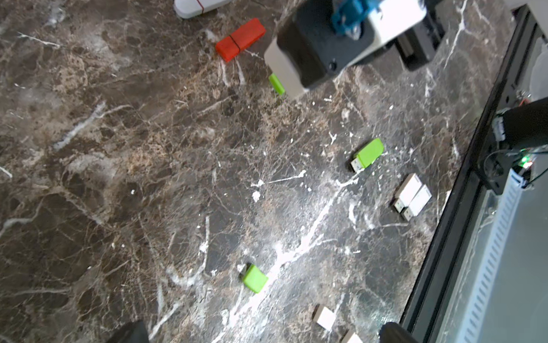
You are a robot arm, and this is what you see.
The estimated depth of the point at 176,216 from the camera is 20.5 cm.
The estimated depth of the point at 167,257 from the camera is 19.7 cm.
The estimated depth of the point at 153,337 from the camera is 18.2 cm.
